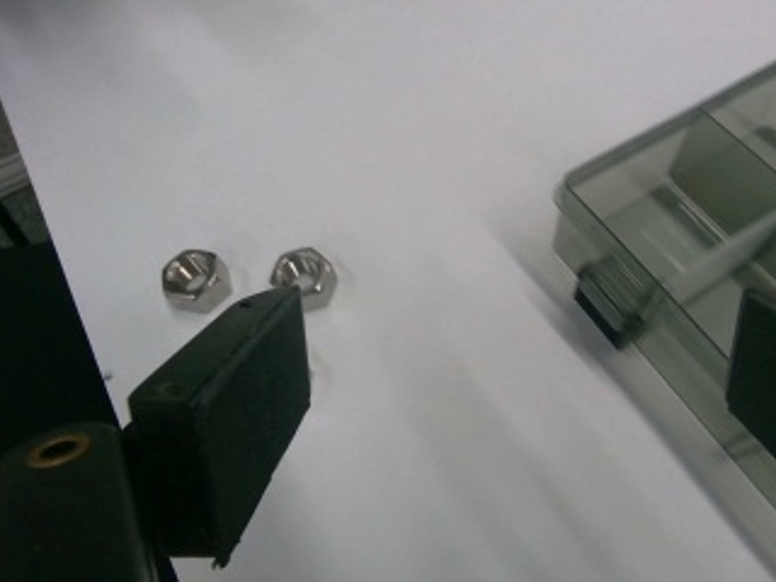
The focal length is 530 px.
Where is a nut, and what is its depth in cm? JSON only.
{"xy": [195, 272], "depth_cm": 19.4}
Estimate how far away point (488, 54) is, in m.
0.266
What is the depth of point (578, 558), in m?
0.159
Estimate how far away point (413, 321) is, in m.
0.197
